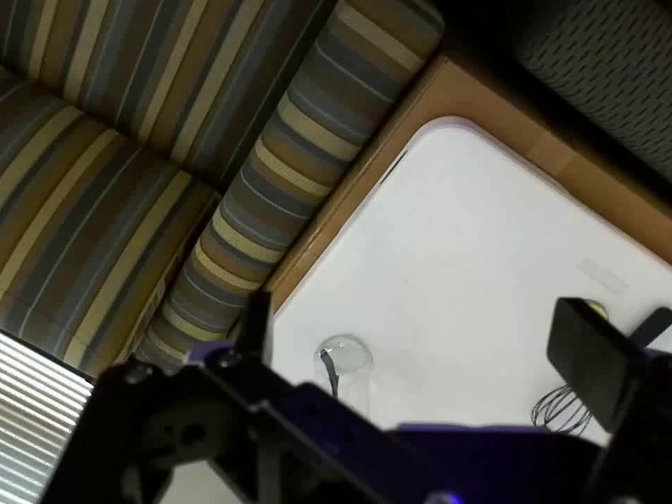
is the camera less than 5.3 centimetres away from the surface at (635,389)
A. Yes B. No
B. No
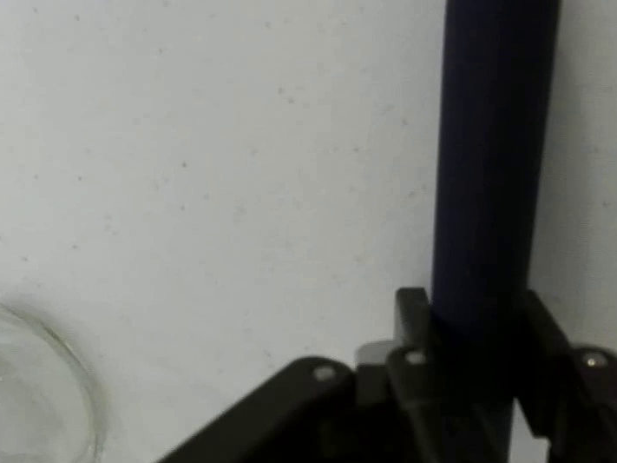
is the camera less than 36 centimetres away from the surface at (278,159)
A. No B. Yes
B. Yes
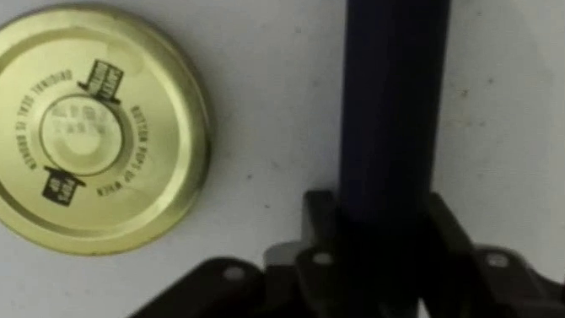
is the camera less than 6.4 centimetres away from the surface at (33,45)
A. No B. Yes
A. No
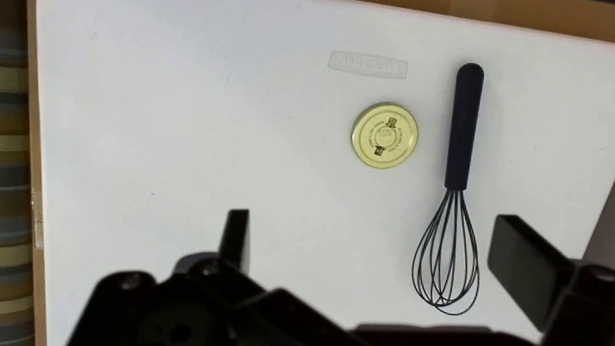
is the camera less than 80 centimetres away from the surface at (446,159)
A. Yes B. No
A. Yes
